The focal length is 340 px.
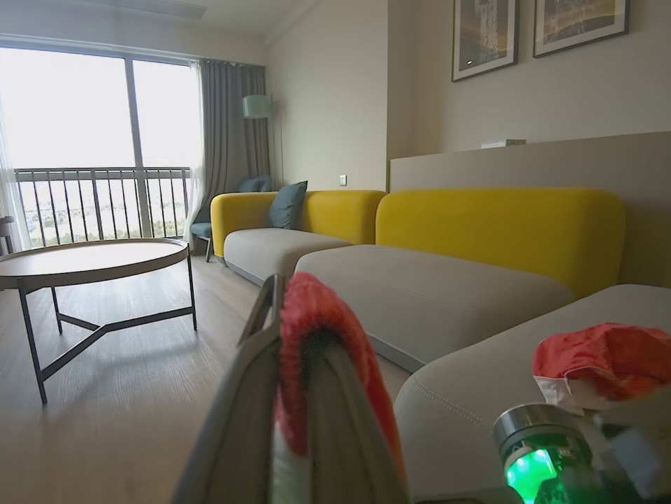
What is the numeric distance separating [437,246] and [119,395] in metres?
1.476

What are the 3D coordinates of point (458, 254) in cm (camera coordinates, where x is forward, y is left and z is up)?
(161.7, -55.6, -1.0)

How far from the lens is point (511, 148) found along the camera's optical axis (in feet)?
5.415

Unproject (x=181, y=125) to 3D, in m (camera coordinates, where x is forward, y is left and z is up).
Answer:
(3.360, 1.604, 1.316)

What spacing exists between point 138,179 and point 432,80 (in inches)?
109.45

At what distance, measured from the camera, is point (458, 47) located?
7.007 ft

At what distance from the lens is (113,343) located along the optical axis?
1502 millimetres

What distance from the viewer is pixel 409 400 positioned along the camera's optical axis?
661 millimetres

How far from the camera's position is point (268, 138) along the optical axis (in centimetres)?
371.4

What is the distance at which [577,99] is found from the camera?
1.668m

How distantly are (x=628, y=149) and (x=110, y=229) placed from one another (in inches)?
146.77

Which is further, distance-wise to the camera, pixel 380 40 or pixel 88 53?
pixel 88 53

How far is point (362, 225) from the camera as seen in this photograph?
84.57 inches

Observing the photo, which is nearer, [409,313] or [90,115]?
[409,313]

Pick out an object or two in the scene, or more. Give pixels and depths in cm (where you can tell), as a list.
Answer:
- grey seat (484, 391): 59.7 cm
- round coffee table (80, 260)
- yellow-backed sofa (499, 225): 145.6 cm
- red fabric (310, 328)

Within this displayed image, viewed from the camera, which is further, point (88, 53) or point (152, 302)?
point (88, 53)

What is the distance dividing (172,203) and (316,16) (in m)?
2.258

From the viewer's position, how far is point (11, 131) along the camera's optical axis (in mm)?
2509
